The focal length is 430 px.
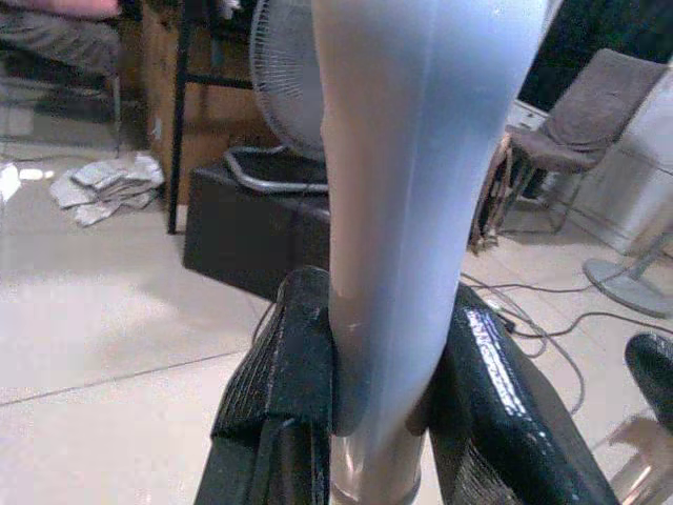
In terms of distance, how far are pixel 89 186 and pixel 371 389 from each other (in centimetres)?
130.2

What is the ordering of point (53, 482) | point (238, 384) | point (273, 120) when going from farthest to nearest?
point (273, 120), point (53, 482), point (238, 384)

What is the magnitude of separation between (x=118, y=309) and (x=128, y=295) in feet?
0.16

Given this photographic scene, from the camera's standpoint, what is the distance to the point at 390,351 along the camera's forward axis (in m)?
0.06

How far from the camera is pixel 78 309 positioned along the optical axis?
0.90 metres

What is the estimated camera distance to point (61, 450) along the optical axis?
2.268 feet

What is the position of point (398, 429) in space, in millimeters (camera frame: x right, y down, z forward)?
(10, 30, 72)

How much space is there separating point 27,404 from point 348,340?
89.3cm

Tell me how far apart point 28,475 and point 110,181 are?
2.465 feet

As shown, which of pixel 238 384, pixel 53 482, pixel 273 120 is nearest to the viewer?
pixel 238 384

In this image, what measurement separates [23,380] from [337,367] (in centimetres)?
92.0

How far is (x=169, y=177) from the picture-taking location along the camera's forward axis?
46.66 inches

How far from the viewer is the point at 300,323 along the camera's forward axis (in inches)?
2.67

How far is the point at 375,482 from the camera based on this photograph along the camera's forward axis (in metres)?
0.08

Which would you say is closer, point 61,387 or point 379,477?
point 379,477

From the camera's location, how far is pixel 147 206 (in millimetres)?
1248

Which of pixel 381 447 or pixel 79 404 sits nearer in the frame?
pixel 381 447

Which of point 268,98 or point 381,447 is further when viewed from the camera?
point 268,98

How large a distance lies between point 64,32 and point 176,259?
772 millimetres

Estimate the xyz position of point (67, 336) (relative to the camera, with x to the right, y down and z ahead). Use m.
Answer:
(-0.545, 0.162, 0.850)

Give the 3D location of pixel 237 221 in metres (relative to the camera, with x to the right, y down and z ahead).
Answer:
(-0.236, -0.077, 0.980)

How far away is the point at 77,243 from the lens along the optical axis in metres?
1.05

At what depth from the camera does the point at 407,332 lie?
62 mm
